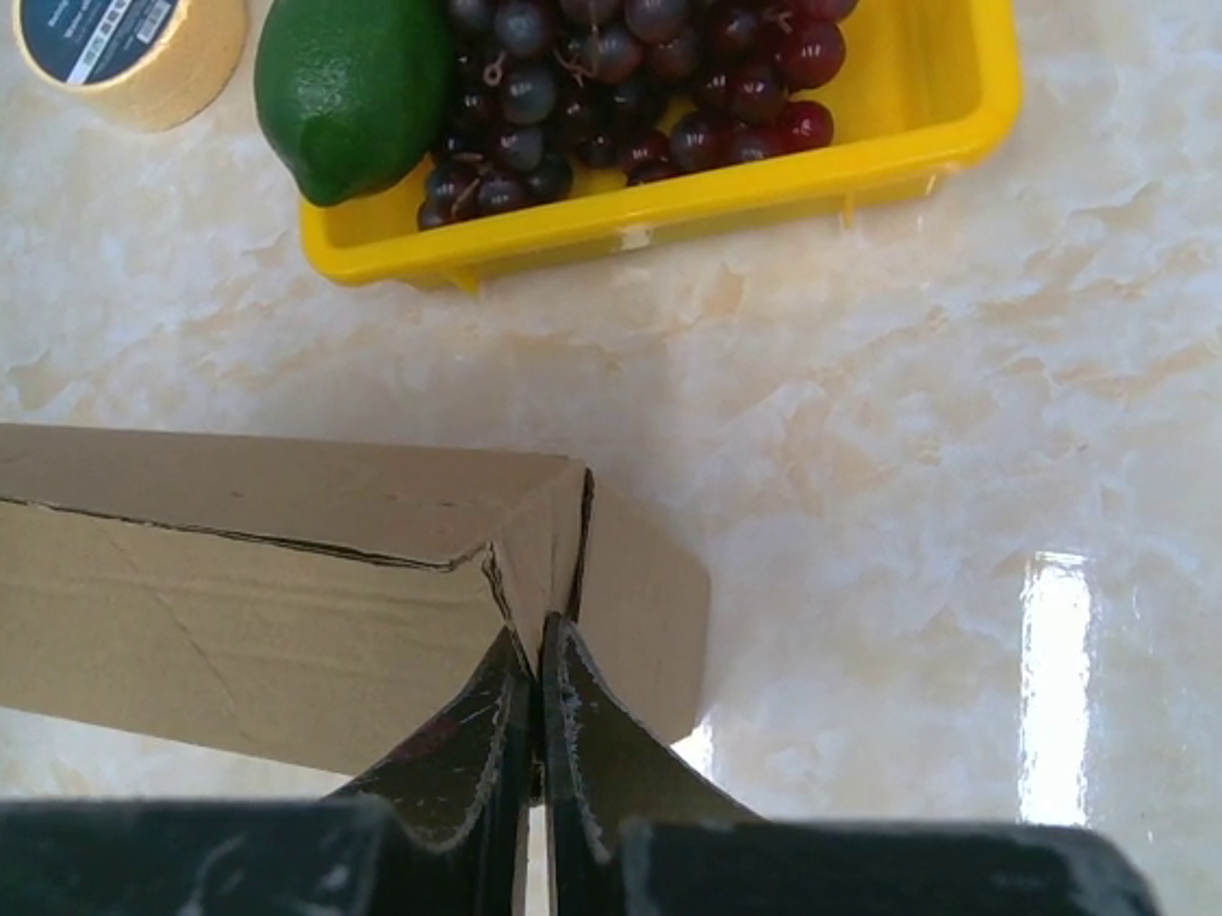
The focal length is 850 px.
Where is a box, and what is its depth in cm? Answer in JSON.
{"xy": [265, 598], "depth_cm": 17.1}
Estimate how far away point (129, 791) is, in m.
0.403
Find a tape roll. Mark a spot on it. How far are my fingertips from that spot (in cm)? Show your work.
Where the fingertips would meet: at (540, 639), depth ≈ 14.9 cm
Tape roll: at (144, 59), depth ≈ 38.1 cm
Ahead = object depth - fingertip depth = 38.1 - 14.9 = 23.2 cm
Right of the fingertips ≈ -18.5 cm
Down from the fingertips ≈ -23.0 cm
Straight-line distance = sqrt(ahead^2 + right^2 + down^2) = sqrt(23.2^2 + (-18.5)^2 + (-23.0)^2) = 37.5 cm
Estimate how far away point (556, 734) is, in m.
0.095
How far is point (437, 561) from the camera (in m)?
0.144
